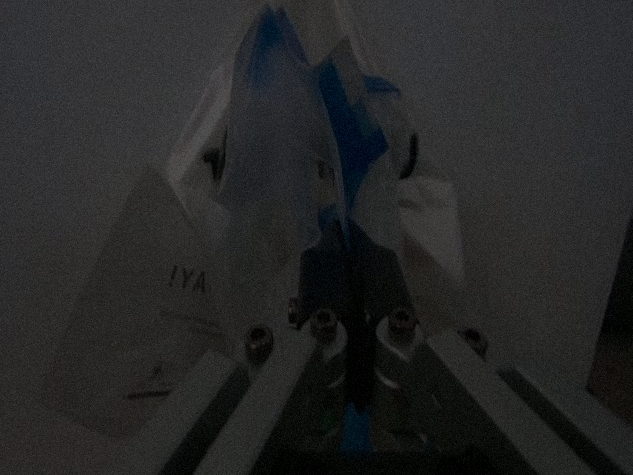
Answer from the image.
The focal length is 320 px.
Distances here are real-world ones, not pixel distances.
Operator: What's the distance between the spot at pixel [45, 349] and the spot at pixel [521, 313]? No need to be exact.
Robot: 590 millimeters.
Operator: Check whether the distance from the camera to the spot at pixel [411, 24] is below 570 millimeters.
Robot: Yes.
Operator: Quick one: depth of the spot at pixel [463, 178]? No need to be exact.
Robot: 378 millimeters.
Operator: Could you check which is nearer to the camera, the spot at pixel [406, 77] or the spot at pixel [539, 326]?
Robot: The spot at pixel [406, 77].
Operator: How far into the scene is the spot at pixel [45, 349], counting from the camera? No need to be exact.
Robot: 295 millimeters.
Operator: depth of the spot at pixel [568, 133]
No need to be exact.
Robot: 405 millimeters.
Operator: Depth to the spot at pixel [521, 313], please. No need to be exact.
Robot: 473 millimeters.
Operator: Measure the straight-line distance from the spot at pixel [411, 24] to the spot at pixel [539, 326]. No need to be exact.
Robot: 409 millimeters.
